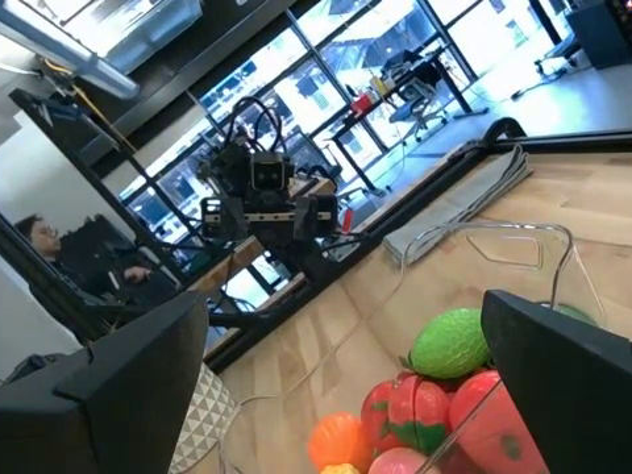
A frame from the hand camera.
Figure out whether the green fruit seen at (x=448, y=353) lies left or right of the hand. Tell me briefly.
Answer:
Measured against the claw, the green fruit seen at (x=448, y=353) lies right.
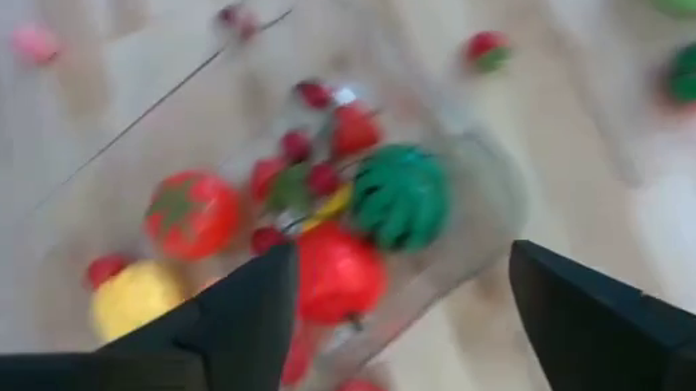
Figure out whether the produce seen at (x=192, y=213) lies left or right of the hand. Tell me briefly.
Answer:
Measured against the claw, the produce seen at (x=192, y=213) lies left.
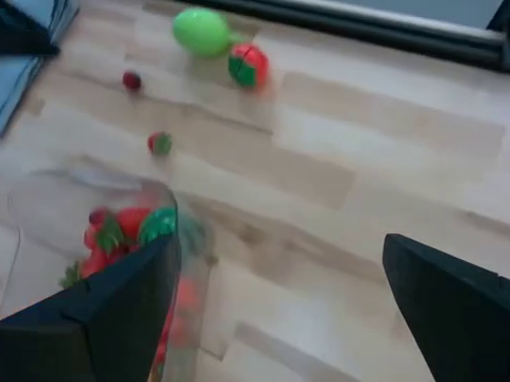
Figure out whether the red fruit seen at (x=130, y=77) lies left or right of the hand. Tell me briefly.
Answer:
Measured against the claw, the red fruit seen at (x=130, y=77) lies left.
